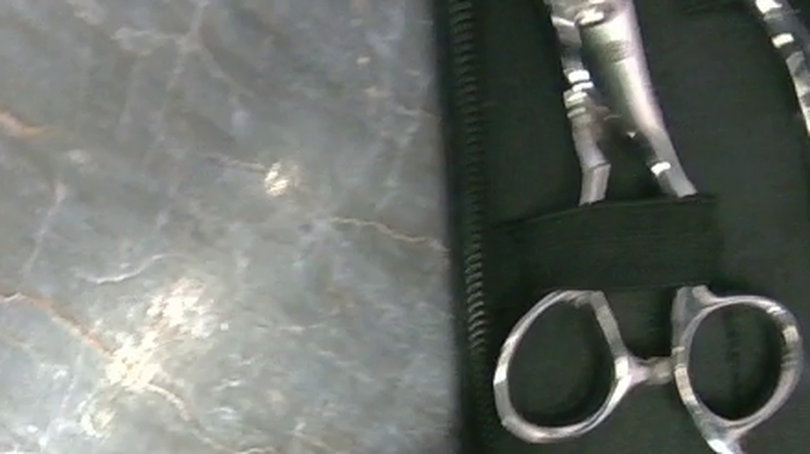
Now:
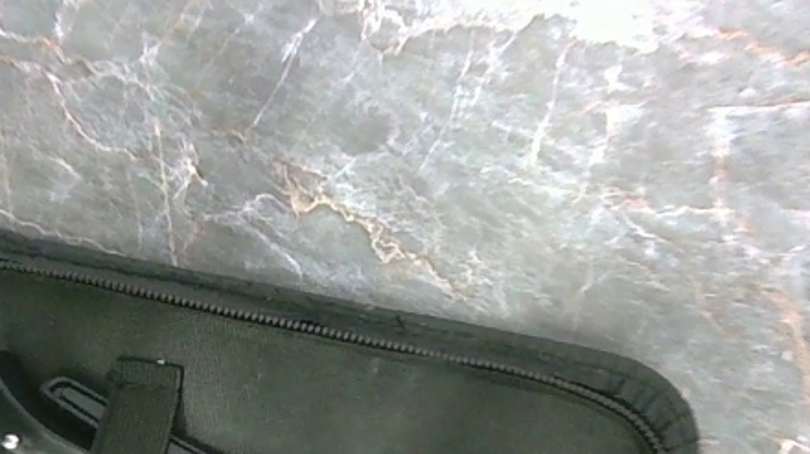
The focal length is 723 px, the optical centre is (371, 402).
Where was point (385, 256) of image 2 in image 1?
out of view
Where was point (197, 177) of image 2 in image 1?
out of view
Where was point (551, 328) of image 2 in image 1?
out of view
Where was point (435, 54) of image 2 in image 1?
out of view
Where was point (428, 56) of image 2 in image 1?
out of view
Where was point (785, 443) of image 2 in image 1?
out of view
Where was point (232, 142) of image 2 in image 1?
out of view
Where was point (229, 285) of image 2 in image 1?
out of view
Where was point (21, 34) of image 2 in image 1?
out of view
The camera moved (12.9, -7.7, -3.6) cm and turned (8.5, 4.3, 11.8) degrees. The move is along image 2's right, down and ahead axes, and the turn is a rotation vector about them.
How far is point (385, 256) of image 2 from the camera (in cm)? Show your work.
Same point in image 1: out of view, so can't triangulate
Depth by eye ~ 17.5 cm
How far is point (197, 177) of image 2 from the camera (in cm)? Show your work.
Same point in image 1: out of view, so can't triangulate
Depth by eye ~ 17.3 cm
